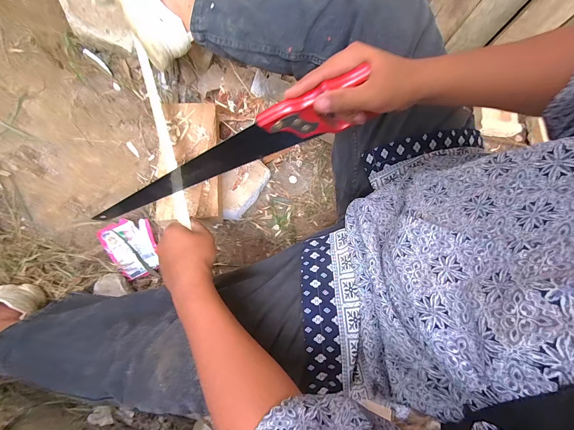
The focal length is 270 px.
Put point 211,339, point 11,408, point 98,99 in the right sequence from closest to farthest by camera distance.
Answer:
point 211,339 < point 11,408 < point 98,99

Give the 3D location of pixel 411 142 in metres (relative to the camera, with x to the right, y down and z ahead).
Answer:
(0.191, -0.111, 0.419)

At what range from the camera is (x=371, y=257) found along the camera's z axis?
0.329 meters

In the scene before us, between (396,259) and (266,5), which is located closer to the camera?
(396,259)

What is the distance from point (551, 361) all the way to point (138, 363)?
16.80 inches

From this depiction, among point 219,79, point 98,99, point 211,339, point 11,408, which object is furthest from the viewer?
point 219,79

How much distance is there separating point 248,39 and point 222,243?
0.431m

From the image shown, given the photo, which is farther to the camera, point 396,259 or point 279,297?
point 279,297

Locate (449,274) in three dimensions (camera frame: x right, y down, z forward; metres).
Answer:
(0.156, 0.057, 0.263)

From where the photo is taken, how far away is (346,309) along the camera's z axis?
1.191 feet

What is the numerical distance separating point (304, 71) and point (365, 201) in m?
0.275

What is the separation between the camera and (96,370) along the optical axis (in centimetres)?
40.0

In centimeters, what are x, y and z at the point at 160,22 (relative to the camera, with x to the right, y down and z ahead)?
(-22.2, -33.9, 48.2)

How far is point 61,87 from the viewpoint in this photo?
66.0 cm

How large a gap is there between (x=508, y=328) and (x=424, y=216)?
0.492ft

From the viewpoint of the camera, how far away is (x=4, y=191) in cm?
60.7

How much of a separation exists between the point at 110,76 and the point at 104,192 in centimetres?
32.0

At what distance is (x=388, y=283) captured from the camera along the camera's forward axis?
31.9 centimetres

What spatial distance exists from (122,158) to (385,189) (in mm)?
619

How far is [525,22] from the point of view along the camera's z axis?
0.613m

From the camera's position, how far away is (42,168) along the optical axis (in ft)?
2.049

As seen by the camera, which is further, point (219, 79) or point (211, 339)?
point (219, 79)

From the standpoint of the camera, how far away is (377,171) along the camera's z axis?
440mm
